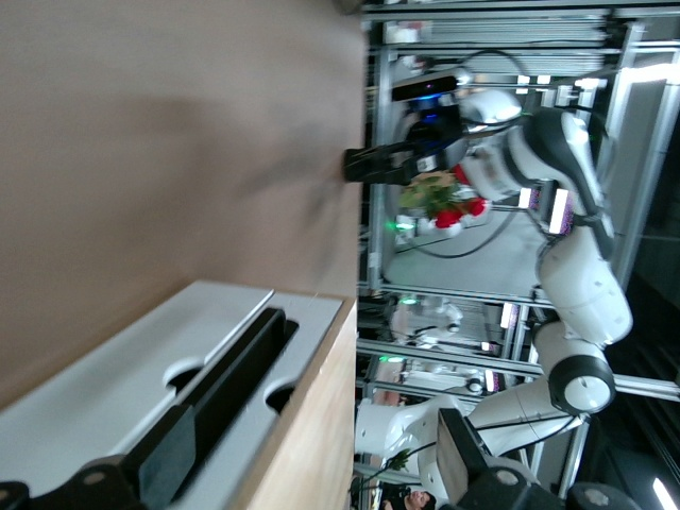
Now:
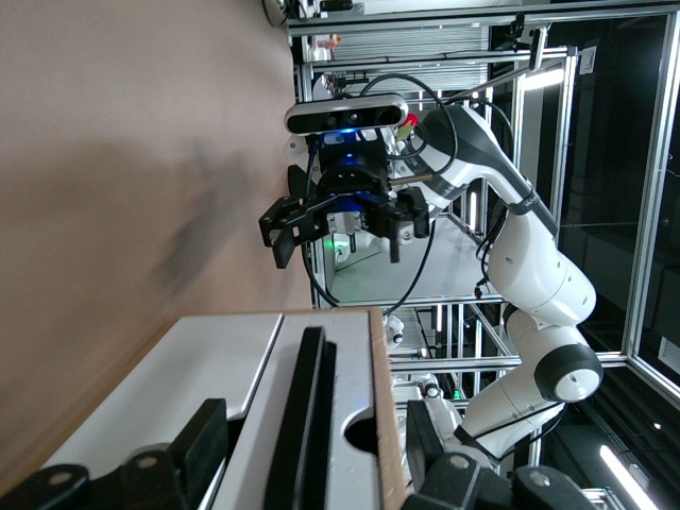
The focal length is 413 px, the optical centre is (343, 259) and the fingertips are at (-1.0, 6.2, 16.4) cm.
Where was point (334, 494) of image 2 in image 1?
[234, 435]
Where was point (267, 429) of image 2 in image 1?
[202, 378]
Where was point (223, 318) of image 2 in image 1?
[227, 286]
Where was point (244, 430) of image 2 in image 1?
[195, 377]
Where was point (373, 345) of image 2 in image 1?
[329, 330]
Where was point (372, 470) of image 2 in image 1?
[270, 424]
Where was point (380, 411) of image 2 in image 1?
[301, 383]
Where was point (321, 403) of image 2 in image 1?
[260, 367]
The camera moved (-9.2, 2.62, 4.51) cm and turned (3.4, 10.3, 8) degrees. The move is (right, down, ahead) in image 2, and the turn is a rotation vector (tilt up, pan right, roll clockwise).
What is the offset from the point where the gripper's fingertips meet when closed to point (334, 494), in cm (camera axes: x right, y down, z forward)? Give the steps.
Match in image 1: (234, 435)
Lens distortion: small
Without the rotation = (234, 435) rotated by (-3.4, -10.3, -8) degrees = (176, 497)
Disparity in x = 176 - 334 = -158 px
Pixels from centre = 176 - 343 = -167 px
Depth = (focal length * move right - pixels from centre * move ahead) / disparity = (413 * (-9.2) - (-167) * 4.51) / (-158) = (-3799.6 - (-753.17)) / (-158) = -3046.43 / (-158) = 19.3 cm
Right of the camera = (x - centre x) * depth / focal length = (334 - 343) * 19.3 / 413 = -0.4 cm
Down from the camera = (y - centre y) * depth / focal length = (494 - 259) * 19.3 / 413 = 11.0 cm
From the fingertips = (right, down, depth) - fingertips = (-0.4, 11.0, 19.3) - (-1.0, 6.2, 16.4) = (0.6, 4.8, 2.9) cm
Is that point where the fingertips would close? no
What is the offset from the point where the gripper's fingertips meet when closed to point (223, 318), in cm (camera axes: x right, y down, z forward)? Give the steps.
Match in image 1: (227, 286)
Lens distortion: small
Without the rotation = (227, 286) rotated by (-3.4, -10.3, -8) degrees = (148, 336)
Disparity in x = 148 - 223 = -75 px
Pixels from centre = 148 - 343 = -195 px
Depth = (focal length * move right - pixels from centre * move ahead) / disparity = (413 * (-9.2) - (-195) * 4.51) / (-75) = (-3799.6 - (-879.45)) / (-75) = -2920.15 / (-75) = 38.9 cm
Right of the camera = (x - centre x) * depth / focal length = (223 - 343) * 38.9 / 413 = -11.3 cm
Down from the camera = (y - centre y) * depth / focal length = (318 - 259) * 38.9 / 413 = 5.6 cm
From the fingertips = (right, down, depth) - fingertips = (-11.3, 5.6, 38.9) - (-1.0, 6.2, 16.4) = (-10.3, -0.6, 22.5) cm
Is that point where the fingertips would close? no
